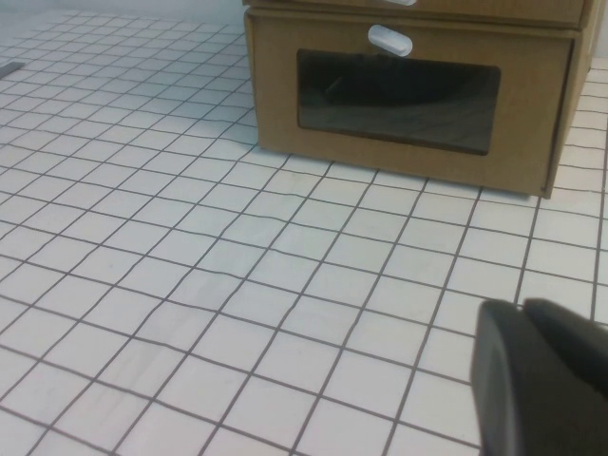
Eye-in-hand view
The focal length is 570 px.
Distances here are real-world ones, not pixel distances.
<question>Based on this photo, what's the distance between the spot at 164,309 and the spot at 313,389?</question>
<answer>Looks like 13.1 centimeters.</answer>
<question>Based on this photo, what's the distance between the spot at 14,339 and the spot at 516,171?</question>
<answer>Looks like 40.2 centimeters.</answer>
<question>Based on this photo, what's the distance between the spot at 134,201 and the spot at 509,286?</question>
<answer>Looks like 33.5 centimeters.</answer>
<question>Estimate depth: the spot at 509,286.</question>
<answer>40.1 centimeters or so.</answer>
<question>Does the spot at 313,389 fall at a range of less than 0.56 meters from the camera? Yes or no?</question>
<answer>Yes</answer>
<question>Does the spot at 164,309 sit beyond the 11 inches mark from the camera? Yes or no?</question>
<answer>Yes</answer>
